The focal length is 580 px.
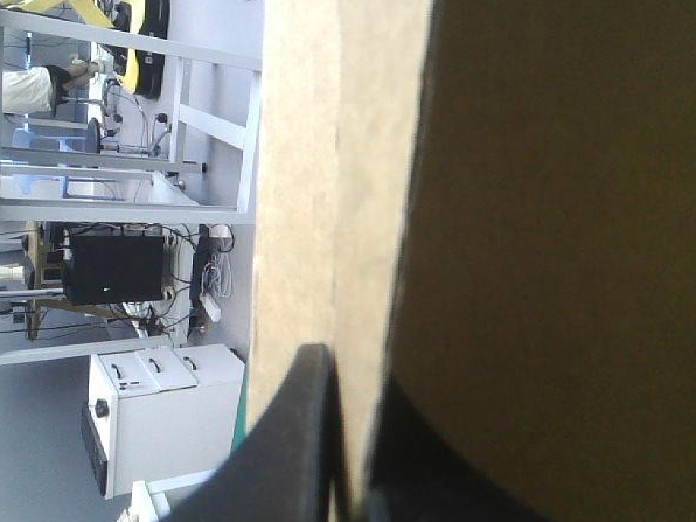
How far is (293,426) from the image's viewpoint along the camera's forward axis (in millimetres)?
86

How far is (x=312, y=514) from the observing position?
6.5 cm

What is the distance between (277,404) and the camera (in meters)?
0.09

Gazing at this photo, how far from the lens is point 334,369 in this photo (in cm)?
10.2

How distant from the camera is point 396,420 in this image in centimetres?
8.7

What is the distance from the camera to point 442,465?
7.6 centimetres

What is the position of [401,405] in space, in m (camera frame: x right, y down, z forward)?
(0.008, 0.023, 0.092)

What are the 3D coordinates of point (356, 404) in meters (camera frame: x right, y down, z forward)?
(0.001, 0.023, 0.093)

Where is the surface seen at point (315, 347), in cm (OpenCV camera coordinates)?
(-0.6, 1.7, 11.5)

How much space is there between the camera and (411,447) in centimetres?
8.0

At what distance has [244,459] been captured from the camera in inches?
3.07

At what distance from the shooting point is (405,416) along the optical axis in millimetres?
89

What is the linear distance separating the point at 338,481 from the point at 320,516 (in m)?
0.01
